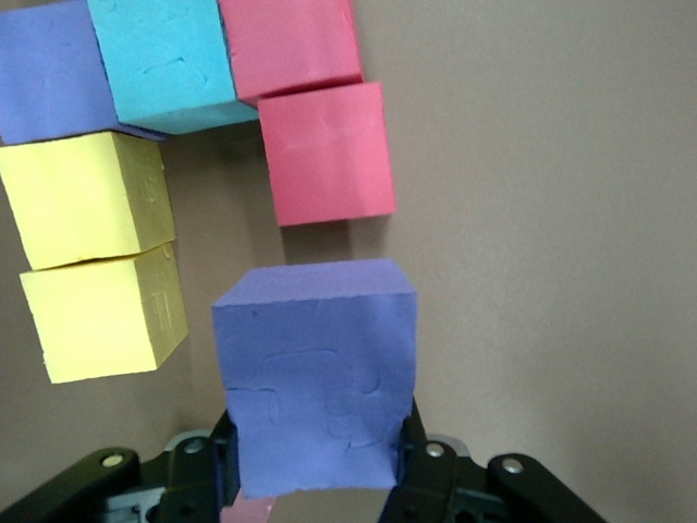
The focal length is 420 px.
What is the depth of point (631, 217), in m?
0.246
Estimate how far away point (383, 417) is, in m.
0.125
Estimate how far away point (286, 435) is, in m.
0.125
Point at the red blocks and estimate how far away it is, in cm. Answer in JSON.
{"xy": [327, 153], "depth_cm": 19.9}
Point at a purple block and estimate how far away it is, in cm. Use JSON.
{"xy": [316, 382], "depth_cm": 12.3}
